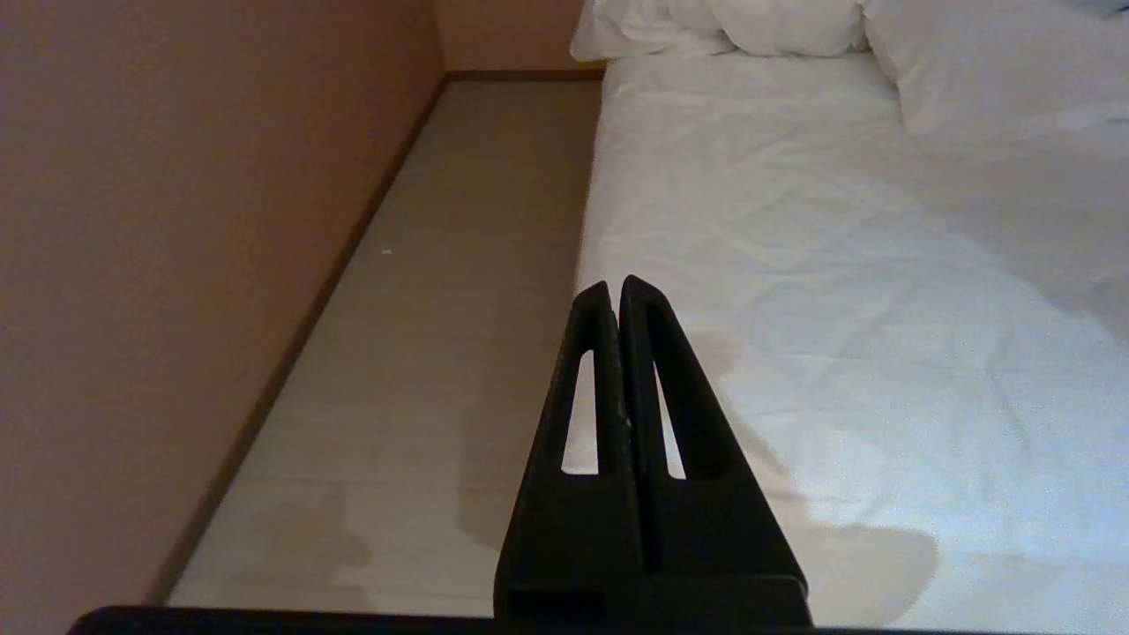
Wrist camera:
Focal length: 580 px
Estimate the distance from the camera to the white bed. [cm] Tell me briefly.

It's roughly 55.4 centimeters from the lens.

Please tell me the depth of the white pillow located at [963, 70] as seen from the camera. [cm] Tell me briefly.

85.4 centimeters from the camera.

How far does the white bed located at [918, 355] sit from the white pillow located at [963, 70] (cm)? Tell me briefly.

My estimate is 56.9 centimeters.

